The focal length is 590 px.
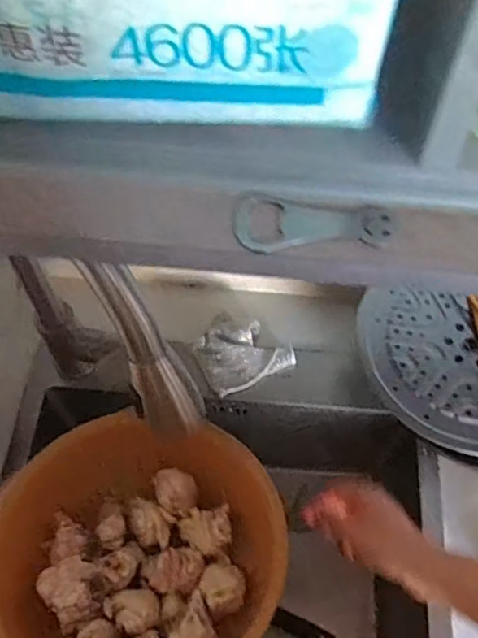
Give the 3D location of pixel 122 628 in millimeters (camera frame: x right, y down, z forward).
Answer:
(-94, 251, 467)

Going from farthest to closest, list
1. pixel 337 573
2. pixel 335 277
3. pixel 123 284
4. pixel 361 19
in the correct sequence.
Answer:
pixel 337 573
pixel 123 284
pixel 335 277
pixel 361 19

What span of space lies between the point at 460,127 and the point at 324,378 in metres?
0.529

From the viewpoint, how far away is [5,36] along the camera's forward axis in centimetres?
25.0

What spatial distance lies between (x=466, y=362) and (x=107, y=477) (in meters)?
0.392

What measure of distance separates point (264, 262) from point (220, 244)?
0.075ft

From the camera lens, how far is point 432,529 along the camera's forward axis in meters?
0.653

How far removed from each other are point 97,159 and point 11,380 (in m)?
0.590

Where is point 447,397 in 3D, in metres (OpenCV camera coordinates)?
(0.219, 0.082, 0.614)

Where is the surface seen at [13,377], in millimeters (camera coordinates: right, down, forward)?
(-313, 82, 821)

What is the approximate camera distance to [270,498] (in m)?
0.490

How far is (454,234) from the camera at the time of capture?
28.5 cm

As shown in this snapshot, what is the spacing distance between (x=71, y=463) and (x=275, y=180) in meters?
0.353

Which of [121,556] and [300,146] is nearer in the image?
[300,146]

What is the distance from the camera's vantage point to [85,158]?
0.307 metres

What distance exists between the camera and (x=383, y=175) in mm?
291

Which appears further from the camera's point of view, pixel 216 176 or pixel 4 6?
pixel 216 176

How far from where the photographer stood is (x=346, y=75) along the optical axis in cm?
25.4

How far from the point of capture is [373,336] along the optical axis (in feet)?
2.126

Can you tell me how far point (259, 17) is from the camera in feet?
0.776

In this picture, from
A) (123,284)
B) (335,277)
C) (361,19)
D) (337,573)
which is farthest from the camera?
(337,573)

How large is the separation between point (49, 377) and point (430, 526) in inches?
19.85
